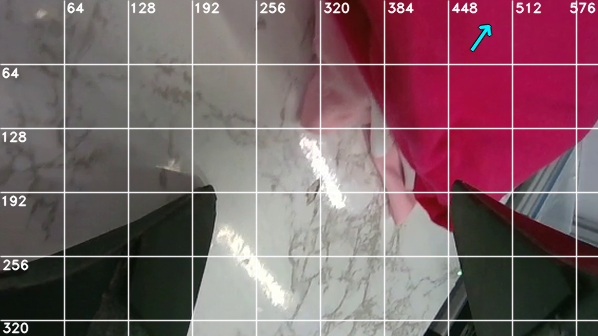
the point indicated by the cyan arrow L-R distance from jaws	6.0cm right
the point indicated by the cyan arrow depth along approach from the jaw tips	5.2cm
